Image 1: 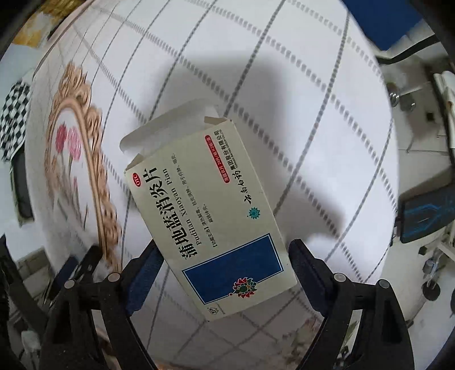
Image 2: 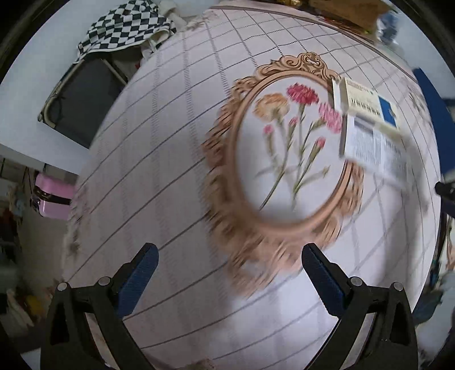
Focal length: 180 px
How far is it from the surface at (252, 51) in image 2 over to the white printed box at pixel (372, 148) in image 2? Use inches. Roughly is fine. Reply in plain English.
Roughly 11 inches in a straight line.
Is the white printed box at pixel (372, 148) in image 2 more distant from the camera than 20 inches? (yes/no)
no
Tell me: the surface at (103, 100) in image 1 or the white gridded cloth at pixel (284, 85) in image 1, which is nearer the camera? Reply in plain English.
the white gridded cloth at pixel (284, 85) in image 1
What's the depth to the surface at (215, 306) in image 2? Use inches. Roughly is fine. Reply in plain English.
7 inches or so.
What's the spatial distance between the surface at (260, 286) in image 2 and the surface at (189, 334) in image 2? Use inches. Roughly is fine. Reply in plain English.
Looks like 5 inches.
